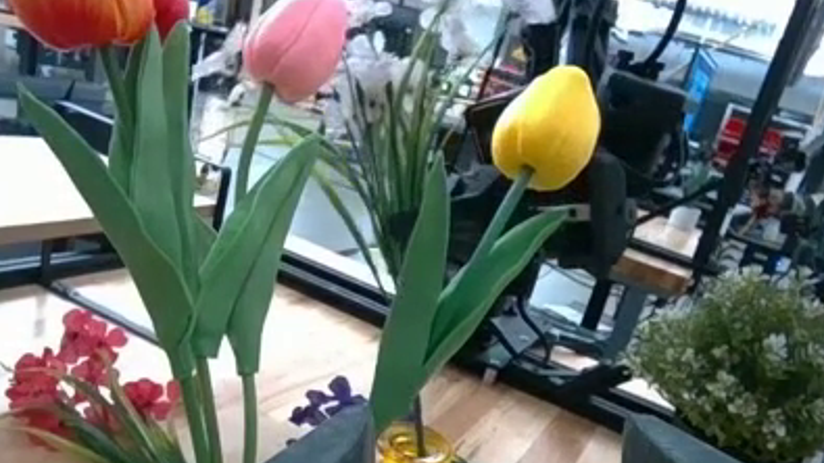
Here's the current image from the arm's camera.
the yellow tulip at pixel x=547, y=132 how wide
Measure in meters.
0.039 m
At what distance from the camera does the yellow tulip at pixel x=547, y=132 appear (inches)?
8.4 in
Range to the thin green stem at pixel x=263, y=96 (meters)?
0.244 m
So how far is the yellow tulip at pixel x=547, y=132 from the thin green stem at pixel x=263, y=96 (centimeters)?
10.5 cm
